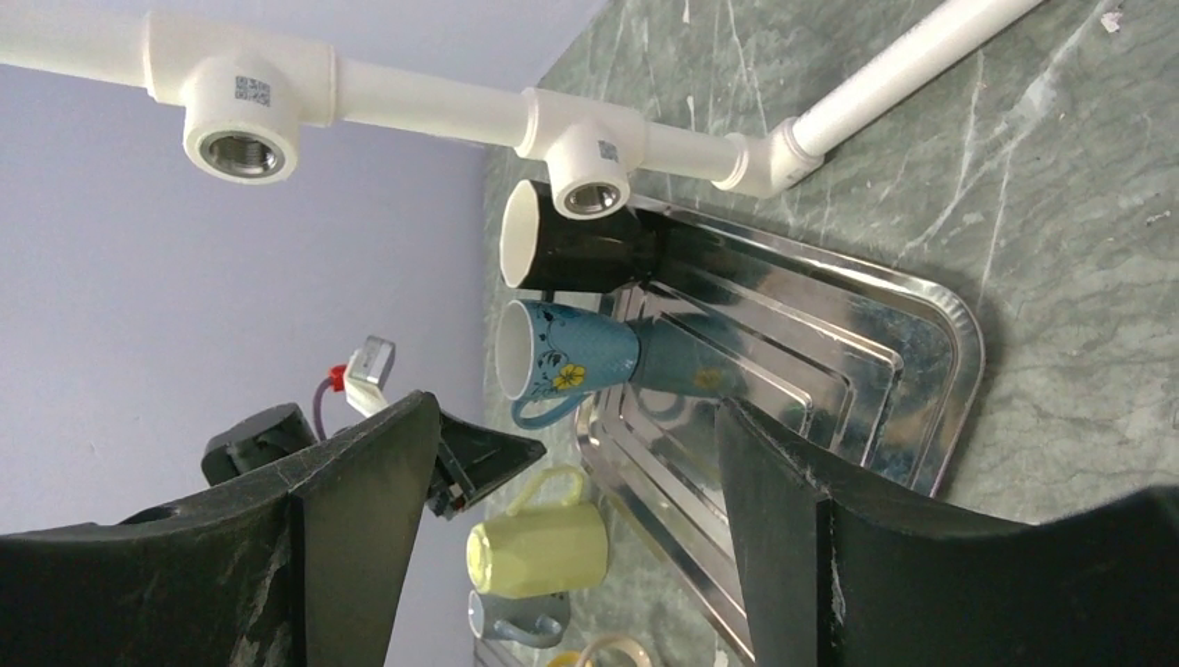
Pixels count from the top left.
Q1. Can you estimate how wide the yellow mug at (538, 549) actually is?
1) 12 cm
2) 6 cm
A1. 1

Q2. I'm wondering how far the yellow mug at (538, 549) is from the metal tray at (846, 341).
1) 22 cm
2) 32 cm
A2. 2

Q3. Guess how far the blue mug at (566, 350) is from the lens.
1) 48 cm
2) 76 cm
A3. 1

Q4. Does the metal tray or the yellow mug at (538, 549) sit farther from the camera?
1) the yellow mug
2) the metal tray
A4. 1

